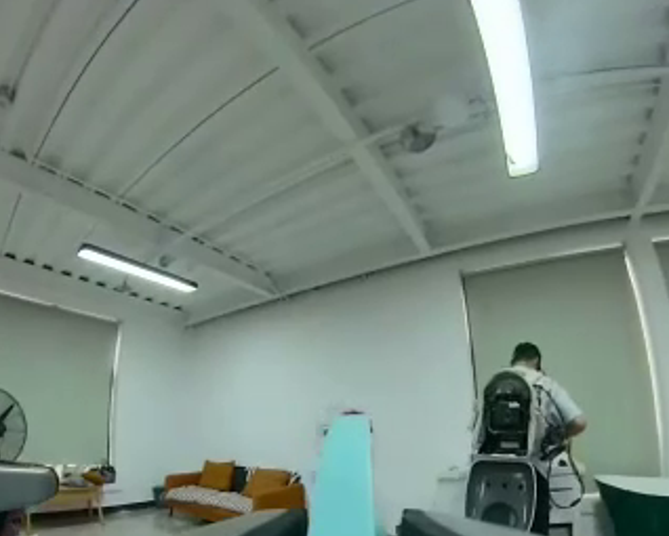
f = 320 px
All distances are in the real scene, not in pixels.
Q1. What is the distance between the spot at (x=146, y=276) and the spot at (x=177, y=366), measured point to point? No need to be exact.
A1. 2.1 m

Q2. Where along the depth axis is the spot at (x=432, y=76), counting from the camera? No need to be exact.
A2. 1.6 m

Q3. Distance of the spot at (x=558, y=337) from the lens? No need to be exact.
A3. 2.2 m

Q4. From where this photo was taken, how far away is the spot at (x=409, y=299)? No need to be exact.
A4. 3.0 m

Q5. What's the range from the camera to the spot at (x=453, y=165)? No need to be exact.
A5. 2.2 m

Q6. Pick the nearer of the spot at (x=228, y=404) and the spot at (x=146, y=276).
A6. the spot at (x=146, y=276)

Q7. What's the z-distance of the spot at (x=177, y=366) from the camera? No need to be exact.
A7. 4.2 m

Q8. how far away is the spot at (x=453, y=165) from the spot at (x=228, y=404)
No need to be exact.
A8. 3.5 m

